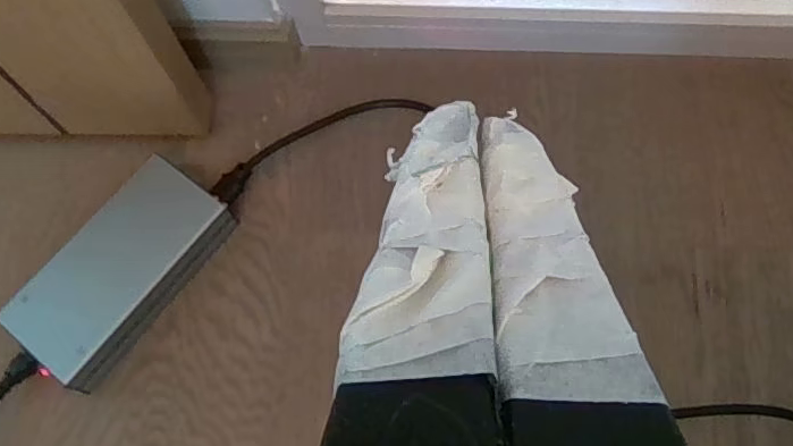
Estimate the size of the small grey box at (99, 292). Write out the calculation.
Actual span ~ 20.7 cm
Endpoints: (37, 359), (199, 187)
Span in pixels = sqrt((199 - 37)**2 + (359 - 187)**2) = 236 px
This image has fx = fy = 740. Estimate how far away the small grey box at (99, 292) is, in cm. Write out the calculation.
Depth = focal length * actual span / span in pixels = 740 * 20.7 / 236 = 64.9 cm
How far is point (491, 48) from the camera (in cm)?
84.3
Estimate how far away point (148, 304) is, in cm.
69.0
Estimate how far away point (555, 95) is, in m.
0.82
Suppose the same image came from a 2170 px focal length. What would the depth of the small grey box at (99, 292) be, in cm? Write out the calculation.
Depth = focal length * actual span / span in pixels = 2170 * 20.7 / 236 = 190.3 cm
